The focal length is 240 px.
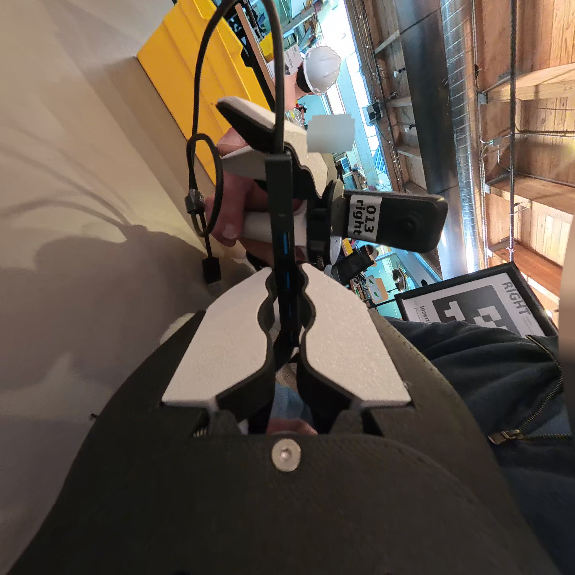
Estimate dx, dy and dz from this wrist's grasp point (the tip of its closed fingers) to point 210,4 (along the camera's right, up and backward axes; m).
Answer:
(-0.090, 0.319, -0.138)

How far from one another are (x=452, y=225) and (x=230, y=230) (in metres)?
5.16

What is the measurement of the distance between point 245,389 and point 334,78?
1.82m

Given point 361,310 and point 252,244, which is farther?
point 252,244

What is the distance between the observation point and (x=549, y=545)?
7.04 inches

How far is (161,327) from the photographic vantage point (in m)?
0.18

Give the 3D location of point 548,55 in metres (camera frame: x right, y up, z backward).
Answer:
(2.756, 2.446, -2.545)

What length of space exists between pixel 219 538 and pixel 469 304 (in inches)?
32.22

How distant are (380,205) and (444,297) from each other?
63.0 cm

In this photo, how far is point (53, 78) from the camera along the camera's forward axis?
0.567 ft

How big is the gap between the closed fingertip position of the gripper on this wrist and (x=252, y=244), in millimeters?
96

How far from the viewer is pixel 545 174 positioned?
3.17 m

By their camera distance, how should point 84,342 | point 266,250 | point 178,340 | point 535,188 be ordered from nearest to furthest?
point 178,340 < point 84,342 < point 266,250 < point 535,188

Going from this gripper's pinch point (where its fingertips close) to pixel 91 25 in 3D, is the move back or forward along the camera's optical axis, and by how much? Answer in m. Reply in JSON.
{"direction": "forward", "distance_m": 0.089}

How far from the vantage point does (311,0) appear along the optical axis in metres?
4.90

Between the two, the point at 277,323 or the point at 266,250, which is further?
the point at 277,323

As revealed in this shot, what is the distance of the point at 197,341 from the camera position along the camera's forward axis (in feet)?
0.26

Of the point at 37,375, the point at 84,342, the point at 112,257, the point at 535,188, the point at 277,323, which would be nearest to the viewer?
the point at 37,375

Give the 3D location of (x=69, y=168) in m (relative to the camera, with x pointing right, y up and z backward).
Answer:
(-0.145, 0.079, -0.160)

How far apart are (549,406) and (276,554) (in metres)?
0.37

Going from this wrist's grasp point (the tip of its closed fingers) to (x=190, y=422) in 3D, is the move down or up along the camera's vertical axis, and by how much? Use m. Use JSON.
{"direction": "down", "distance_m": 0.043}

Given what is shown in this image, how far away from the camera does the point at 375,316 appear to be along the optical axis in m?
0.09

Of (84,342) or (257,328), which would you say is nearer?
(257,328)

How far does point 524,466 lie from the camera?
0.23 metres

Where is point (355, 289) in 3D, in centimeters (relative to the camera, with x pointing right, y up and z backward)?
(87.6, -2.9, -308.7)

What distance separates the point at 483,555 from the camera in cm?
3.7

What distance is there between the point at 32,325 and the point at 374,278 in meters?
3.69
